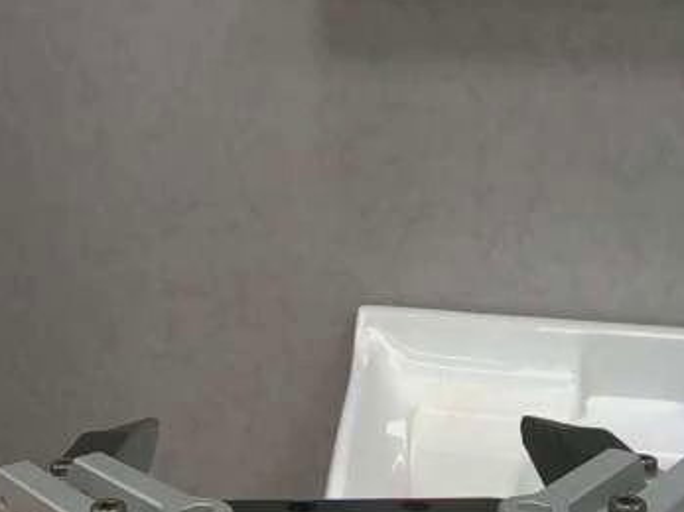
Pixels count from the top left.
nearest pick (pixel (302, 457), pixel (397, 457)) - Pixel (397, 457)
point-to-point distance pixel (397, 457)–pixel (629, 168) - 33.6 centimetres
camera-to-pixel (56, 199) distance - 76.6 centimetres
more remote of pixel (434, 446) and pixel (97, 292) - Pixel (97, 292)
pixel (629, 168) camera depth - 71.8 centimetres
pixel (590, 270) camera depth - 74.7 centimetres
